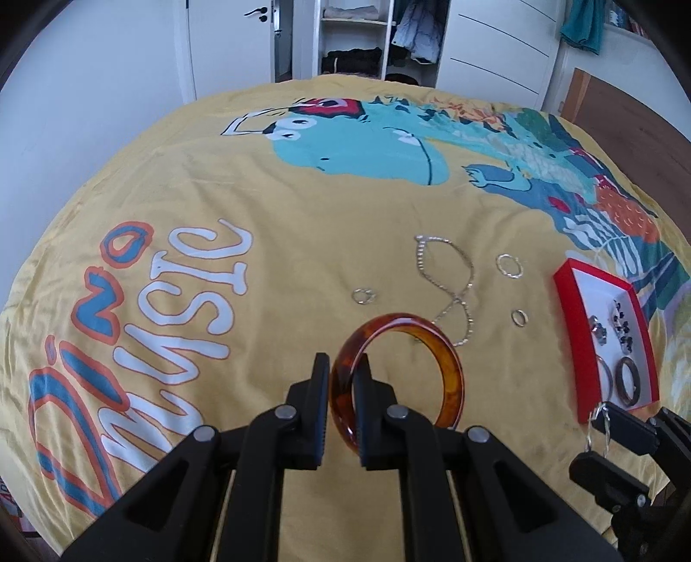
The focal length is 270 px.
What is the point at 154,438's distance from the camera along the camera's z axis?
14.2cm

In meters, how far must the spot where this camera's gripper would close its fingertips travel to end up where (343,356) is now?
0.02

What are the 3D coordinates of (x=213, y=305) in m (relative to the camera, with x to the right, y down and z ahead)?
(-0.118, 0.013, 0.225)

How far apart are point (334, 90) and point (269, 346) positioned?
0.85m

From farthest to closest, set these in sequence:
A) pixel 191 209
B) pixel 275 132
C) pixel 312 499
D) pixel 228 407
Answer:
pixel 275 132, pixel 191 209, pixel 228 407, pixel 312 499

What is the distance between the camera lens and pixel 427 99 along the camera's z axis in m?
0.73

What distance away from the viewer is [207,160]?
1.235 feet

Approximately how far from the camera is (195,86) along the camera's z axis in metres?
1.39

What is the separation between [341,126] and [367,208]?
0.30m

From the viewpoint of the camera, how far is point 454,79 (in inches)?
39.14

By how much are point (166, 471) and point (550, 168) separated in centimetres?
86.3

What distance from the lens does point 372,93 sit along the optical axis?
677mm

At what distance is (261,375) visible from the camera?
0.629ft

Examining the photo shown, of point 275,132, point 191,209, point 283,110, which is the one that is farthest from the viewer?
point 283,110

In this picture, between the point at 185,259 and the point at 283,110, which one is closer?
the point at 185,259

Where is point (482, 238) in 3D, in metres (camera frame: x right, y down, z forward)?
(0.182, -0.068, 0.304)

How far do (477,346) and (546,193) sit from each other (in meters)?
0.44

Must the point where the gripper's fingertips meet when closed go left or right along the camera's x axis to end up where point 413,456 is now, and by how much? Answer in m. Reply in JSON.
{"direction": "right", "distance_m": 0.019}

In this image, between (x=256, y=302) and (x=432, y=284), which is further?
(x=432, y=284)

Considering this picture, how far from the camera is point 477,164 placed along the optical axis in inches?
16.77

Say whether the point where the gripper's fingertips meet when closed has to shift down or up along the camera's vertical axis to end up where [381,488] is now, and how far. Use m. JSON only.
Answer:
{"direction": "down", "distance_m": 0.103}

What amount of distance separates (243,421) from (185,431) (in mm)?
48

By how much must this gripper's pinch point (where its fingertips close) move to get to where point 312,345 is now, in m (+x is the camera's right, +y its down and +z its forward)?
(-0.024, 0.009, 0.081)

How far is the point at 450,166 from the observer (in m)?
0.41

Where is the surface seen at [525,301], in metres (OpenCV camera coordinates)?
(0.212, 0.011, 0.253)
